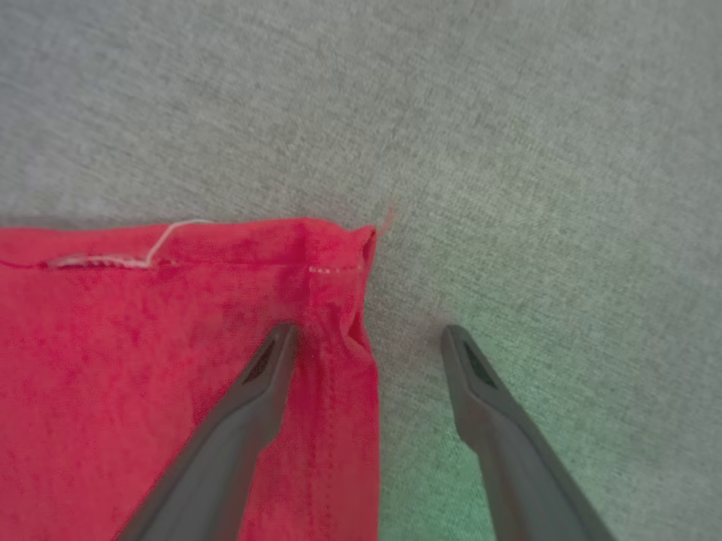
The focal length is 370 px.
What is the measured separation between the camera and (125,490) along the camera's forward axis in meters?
0.097

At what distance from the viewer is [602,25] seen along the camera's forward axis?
120 mm

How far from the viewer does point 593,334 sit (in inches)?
4.52

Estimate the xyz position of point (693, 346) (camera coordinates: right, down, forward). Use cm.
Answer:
(11.0, 2.5, 12.0)

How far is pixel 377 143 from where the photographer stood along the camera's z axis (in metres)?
0.108

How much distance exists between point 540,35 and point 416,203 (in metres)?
0.070

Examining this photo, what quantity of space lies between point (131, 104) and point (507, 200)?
0.110m

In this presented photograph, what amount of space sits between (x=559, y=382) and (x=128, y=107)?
148 mm

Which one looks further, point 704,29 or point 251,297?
point 704,29

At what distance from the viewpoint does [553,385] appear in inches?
4.45

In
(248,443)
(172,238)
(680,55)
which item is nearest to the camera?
(248,443)

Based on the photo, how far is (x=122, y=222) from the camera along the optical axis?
0.101 meters

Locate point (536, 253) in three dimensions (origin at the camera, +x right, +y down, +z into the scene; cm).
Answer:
(5.3, -0.5, 11.3)

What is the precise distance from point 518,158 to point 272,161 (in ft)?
0.241

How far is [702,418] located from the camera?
0.121m

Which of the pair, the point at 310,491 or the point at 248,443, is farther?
the point at 310,491

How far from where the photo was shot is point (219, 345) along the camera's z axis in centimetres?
9.9
